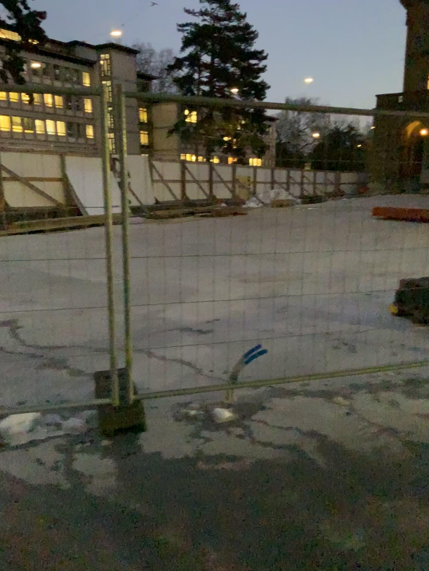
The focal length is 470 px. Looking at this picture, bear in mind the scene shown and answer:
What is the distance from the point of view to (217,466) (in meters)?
2.54

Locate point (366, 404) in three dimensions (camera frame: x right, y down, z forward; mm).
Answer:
(1059, 864, 3275)

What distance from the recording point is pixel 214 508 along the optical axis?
7.31 feet

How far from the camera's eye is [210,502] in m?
2.27

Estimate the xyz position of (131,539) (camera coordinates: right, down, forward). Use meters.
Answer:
(-0.35, 1.11, 2.02)

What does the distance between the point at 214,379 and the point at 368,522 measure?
1.65 m

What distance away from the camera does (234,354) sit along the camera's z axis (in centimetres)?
408

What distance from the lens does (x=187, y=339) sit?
173 inches

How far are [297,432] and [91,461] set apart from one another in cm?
122

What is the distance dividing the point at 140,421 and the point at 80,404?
43 cm

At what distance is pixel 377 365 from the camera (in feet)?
12.8

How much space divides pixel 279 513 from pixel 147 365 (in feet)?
5.98

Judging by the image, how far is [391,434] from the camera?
2.89 m

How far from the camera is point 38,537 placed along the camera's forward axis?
2.01 metres

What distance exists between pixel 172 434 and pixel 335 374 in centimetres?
151

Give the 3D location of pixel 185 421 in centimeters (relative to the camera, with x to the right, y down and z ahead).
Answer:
(-18, 90, 298)

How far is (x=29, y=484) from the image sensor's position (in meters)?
2.35
